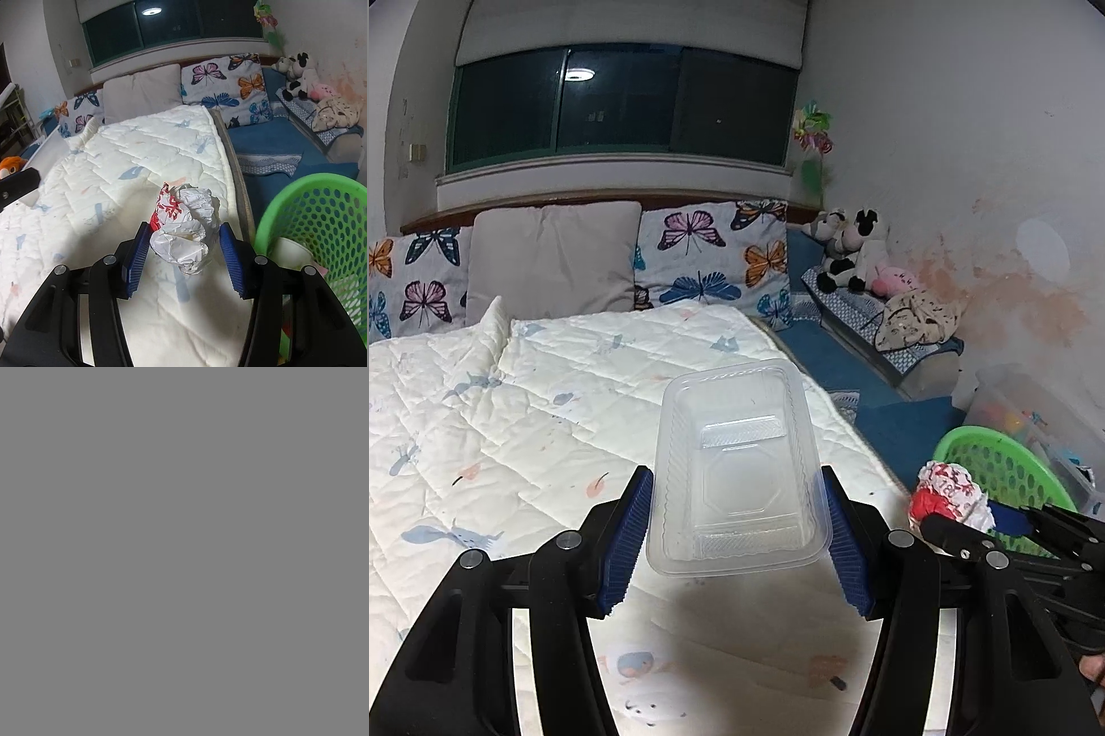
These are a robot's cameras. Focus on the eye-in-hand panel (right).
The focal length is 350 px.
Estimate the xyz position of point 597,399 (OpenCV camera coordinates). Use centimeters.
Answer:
(-14.4, 3.1, 33.9)

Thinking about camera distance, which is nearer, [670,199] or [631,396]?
[631,396]

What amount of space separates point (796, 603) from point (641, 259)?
1.051 metres

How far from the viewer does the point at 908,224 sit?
1133 millimetres

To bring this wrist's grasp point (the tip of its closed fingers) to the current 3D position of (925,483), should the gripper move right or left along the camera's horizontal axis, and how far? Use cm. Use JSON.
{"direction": "right", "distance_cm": 11.7}

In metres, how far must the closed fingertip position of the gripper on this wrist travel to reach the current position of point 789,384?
0.043

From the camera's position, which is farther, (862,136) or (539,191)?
(539,191)

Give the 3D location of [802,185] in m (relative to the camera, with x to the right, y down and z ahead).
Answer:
(0.367, -1.030, 1.760)

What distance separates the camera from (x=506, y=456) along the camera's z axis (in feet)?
0.829

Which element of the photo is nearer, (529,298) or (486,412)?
(486,412)

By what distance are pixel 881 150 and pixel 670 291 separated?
1066mm

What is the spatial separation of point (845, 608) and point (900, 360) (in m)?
0.893

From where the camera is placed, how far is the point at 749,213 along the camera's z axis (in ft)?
3.703

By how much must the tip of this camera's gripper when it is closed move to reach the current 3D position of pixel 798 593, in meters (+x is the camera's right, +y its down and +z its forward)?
(0.044, 0.107, 0.065)

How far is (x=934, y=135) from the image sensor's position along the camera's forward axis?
0.908 metres

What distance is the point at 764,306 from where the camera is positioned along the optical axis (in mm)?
1216

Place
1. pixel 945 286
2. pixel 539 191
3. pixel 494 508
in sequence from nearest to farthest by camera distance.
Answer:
pixel 494 508, pixel 945 286, pixel 539 191

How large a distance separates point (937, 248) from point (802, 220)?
61.9 cm

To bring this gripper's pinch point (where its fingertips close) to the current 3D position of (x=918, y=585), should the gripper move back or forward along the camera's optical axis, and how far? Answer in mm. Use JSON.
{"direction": "back", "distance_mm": 74}

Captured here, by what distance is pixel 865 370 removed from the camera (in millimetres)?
1100

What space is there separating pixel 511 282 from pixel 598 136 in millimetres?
1173

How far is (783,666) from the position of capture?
5.84 inches

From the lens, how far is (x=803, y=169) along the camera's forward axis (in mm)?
1494

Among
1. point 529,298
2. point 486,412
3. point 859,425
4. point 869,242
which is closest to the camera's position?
point 486,412

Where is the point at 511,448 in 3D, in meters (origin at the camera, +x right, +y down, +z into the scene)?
(-0.203, 0.070, 0.261)

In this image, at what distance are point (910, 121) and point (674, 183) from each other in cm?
122.2

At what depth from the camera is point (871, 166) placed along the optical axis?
1245 millimetres
